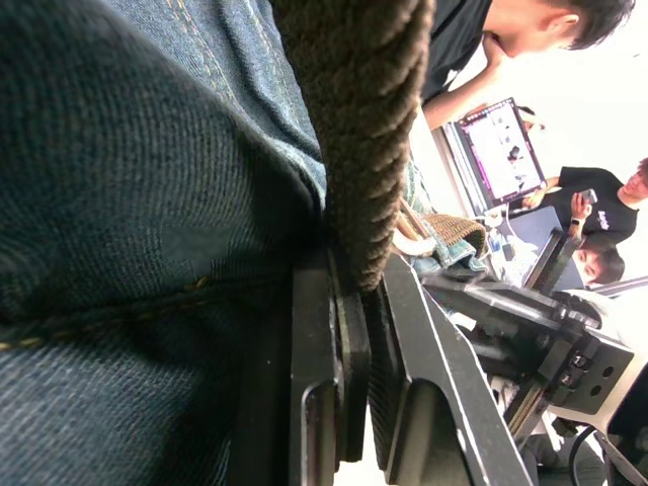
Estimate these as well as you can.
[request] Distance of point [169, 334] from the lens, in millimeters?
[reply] 72mm
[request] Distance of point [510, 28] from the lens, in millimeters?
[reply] 892mm
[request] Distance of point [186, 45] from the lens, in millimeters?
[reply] 106mm
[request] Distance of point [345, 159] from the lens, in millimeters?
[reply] 61mm
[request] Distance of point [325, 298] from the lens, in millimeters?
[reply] 67mm
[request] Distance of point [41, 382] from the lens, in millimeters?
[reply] 57mm
